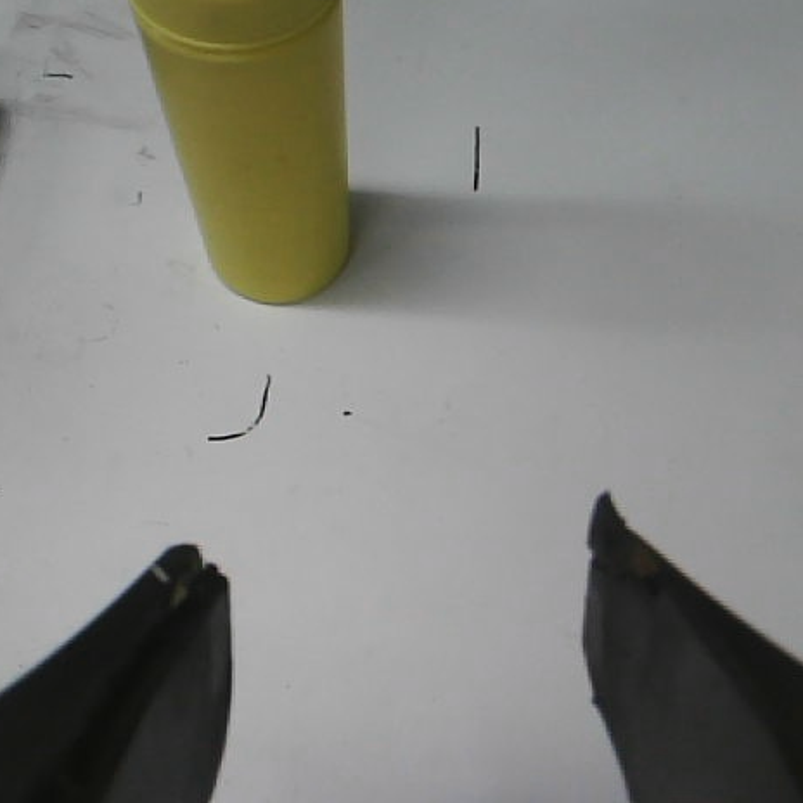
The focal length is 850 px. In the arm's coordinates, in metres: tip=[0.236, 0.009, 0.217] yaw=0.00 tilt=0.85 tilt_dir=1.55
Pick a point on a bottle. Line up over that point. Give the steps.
Bottle: pixel (243, 45)
Going straight down, the gripper lands at: (396, 736)
Gap right in the picture: about -0.040 m
Gap up in the picture: about 0.167 m
Picture right, in the arm's axes = (cos(yaw), sin(yaw)) = (cos(0.00), sin(0.00)) = (1.000, 0.000)
Picture up, in the arm's axes = (-sin(yaw), cos(yaw)) = (0.000, 1.000)
Move = gap right * picture right + gap up * picture up = -0.040 * (1.000, 0.000) + 0.167 * (0.000, 1.000) = (-0.040, 0.167) m
Goal = tip + move = (0.236, 0.009) + (-0.040, 0.167) = (0.196, 0.176) m
Distance to move = sqrt((-0.040)^2 + 0.167^2) = 0.172 m
Already lined up (within 0.02 m)? 0.172 >= 0.02, so no
